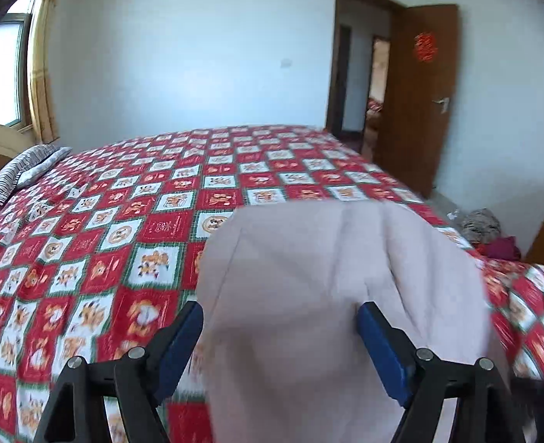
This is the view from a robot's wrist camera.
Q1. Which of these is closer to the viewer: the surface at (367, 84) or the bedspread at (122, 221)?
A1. the bedspread at (122, 221)

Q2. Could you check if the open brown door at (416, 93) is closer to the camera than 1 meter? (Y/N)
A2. N

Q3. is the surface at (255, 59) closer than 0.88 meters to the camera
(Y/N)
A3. N

